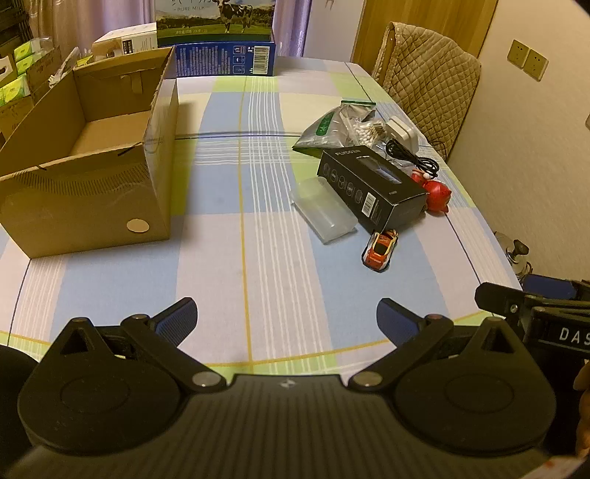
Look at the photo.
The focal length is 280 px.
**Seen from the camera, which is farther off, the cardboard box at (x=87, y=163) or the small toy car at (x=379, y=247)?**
The small toy car.

